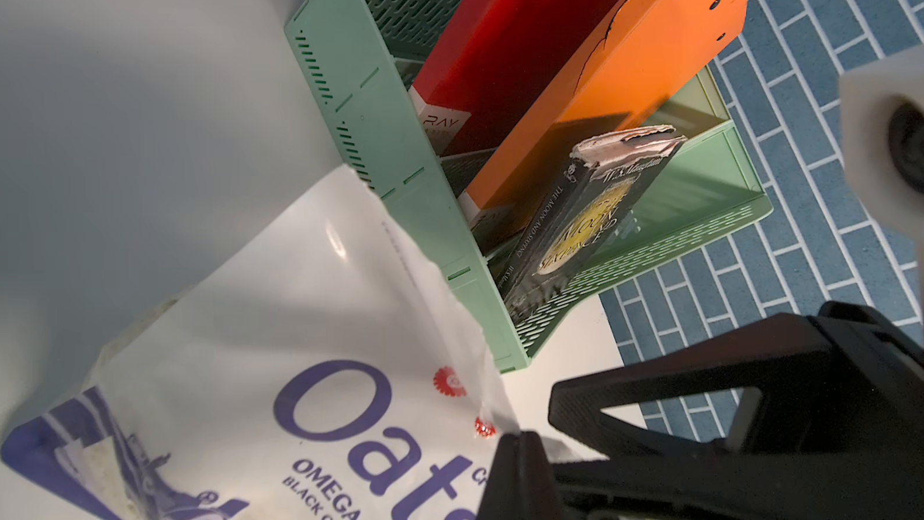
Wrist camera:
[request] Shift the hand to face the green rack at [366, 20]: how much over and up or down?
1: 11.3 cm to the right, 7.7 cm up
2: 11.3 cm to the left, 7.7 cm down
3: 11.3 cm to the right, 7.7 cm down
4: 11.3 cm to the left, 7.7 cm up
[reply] 4
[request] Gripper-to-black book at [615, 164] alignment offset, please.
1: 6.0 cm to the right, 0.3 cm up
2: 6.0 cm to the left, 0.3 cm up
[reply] 1
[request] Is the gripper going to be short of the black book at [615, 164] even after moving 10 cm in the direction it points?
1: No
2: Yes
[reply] 2
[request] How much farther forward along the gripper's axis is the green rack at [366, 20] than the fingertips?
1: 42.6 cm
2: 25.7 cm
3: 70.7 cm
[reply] 2
